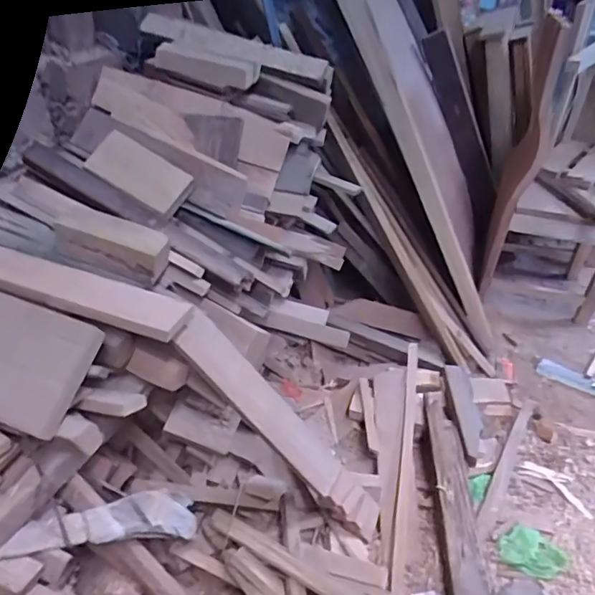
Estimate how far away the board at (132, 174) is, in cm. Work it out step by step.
Endpoints: (97, 146), (184, 200)
True size: about 22.1 cm
Size in pixels = sqrt((184 - 97)^2 + (200 - 146)^2) = 102 px
Focal length: about 510 px
Depth = focal length * true size / size in pixels = 510 * 22.1 / 102 = 110.5 cm
